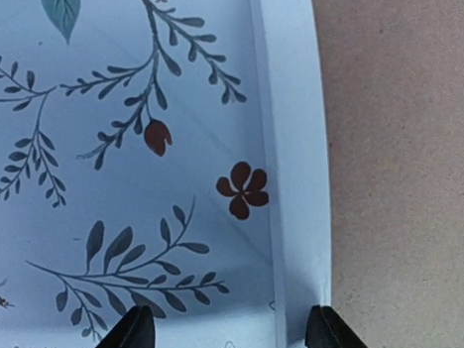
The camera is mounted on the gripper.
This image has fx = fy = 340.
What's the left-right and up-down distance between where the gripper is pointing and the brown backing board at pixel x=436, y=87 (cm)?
Right: 7.2 cm and up: 6.4 cm
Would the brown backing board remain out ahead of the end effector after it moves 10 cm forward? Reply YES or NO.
NO
